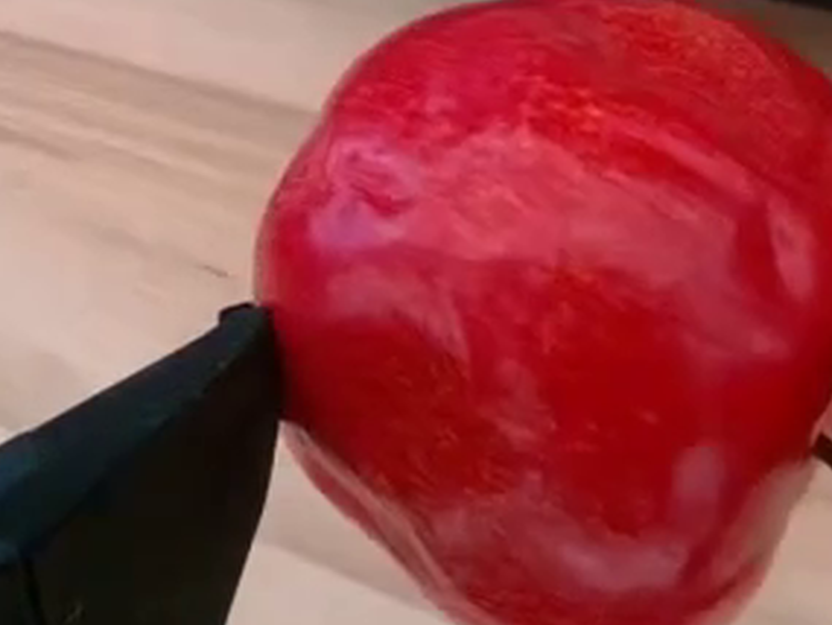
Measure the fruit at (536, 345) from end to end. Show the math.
True size ≈ 6.8 cm
Endpoints: (424, 587), (694, 7)
Apparent size = √((694 - 424)² + (587 - 7)²) = 640 px
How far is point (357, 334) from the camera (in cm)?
9.7
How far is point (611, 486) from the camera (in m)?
0.089
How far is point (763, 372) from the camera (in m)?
0.087
